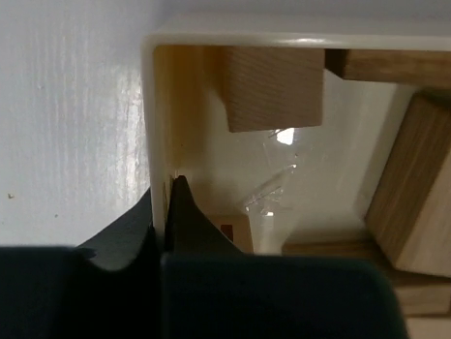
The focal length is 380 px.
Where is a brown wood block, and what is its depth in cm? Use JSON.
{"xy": [271, 82], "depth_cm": 11.8}
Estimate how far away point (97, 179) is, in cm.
17.1
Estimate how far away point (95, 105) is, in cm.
15.7
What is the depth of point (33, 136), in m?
0.165
